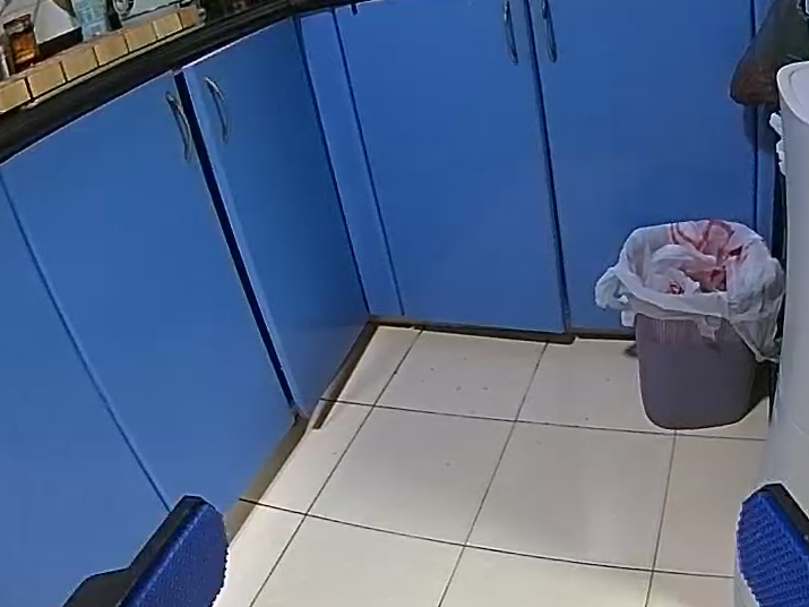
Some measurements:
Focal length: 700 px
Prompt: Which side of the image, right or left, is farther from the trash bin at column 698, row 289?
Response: left

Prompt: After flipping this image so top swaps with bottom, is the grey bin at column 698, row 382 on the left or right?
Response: right

